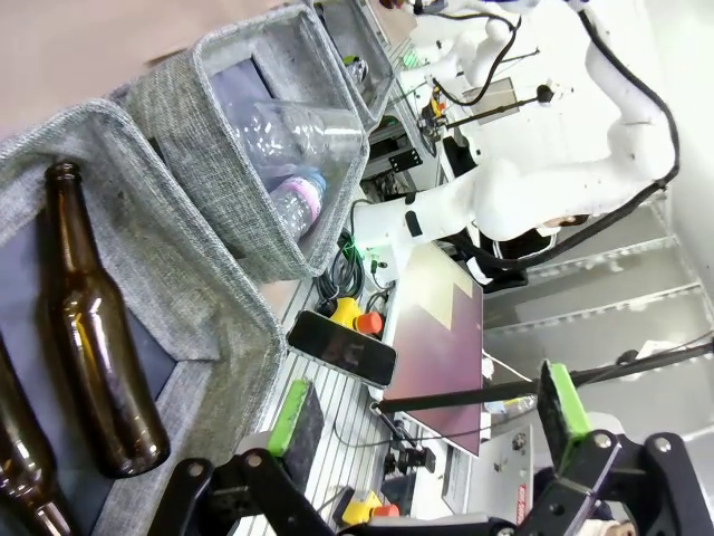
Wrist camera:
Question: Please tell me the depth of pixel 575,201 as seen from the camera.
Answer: About 68.1 cm.

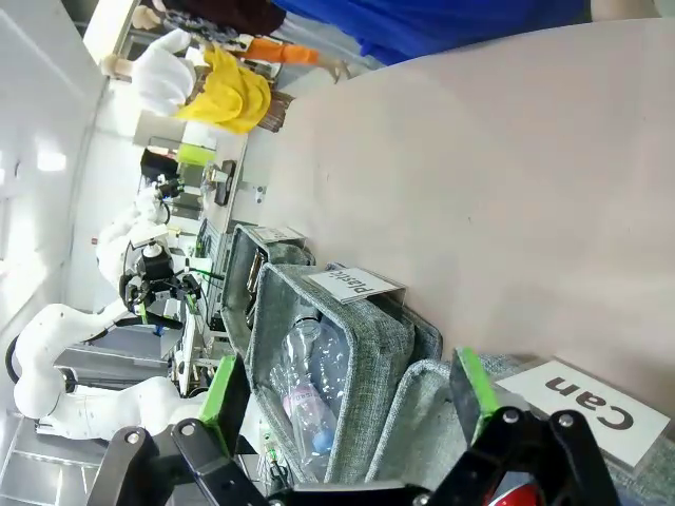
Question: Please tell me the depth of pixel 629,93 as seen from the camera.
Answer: About 21.3 cm.

